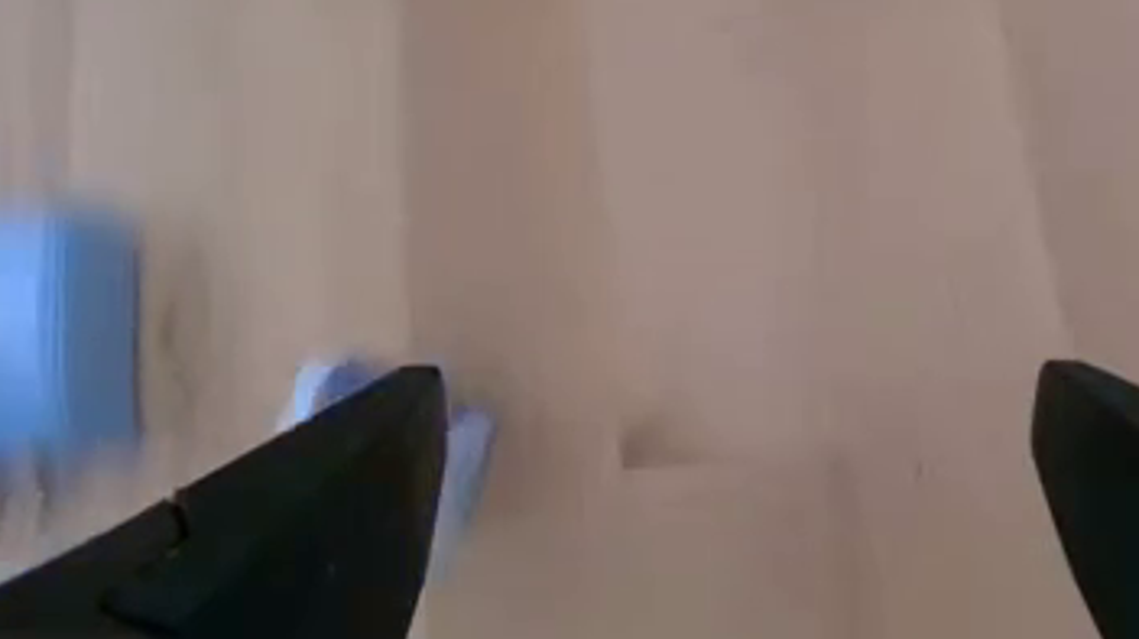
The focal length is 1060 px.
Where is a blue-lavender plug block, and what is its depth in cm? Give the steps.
Position in the image: (21, 322)
Opposite edges: (21, 212), (21, 449)
Apparent size = 449 - 212 = 237 px
True size: about 5.4 cm
Depth = focal length * true size / apparent size = 1060 * 5.4 / 237 = 24.2 cm
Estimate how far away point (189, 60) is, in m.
0.274
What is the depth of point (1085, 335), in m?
0.209
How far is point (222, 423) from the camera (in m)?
0.250
